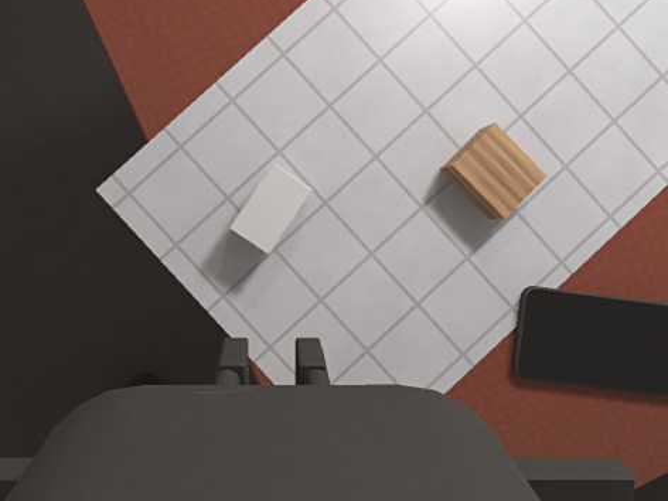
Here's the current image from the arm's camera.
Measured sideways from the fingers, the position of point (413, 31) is 116 mm to the right.
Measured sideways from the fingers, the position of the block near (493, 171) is 170 mm to the right.
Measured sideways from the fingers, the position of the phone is 260 mm to the right.
